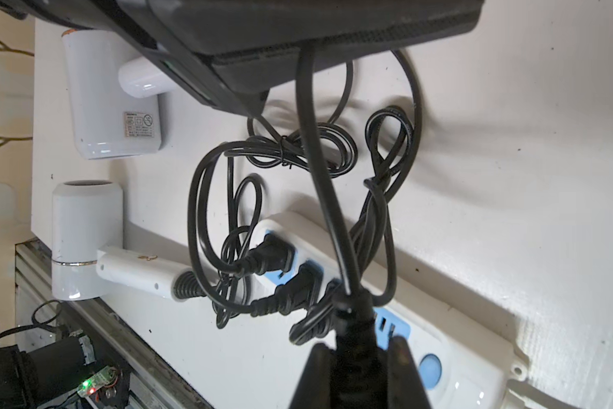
Measured against the black plug at pixel column 355, row 361, does the strip at pixel column 455, row 377 sit left or right in the frame?
Answer: Right.
Moving forward 3.5cm, would the gripper's fingertips go farther than the strip at pixel column 455, row 377?
Answer: No.
Does the black plug at pixel column 355, row 361 have to move farther from or closer to the camera to get to the strip at pixel column 455, row 377?
Answer: Farther.
In the photo, which way is away from the strip at pixel column 455, row 377 for the gripper, vertically speaking?
Answer: Up.
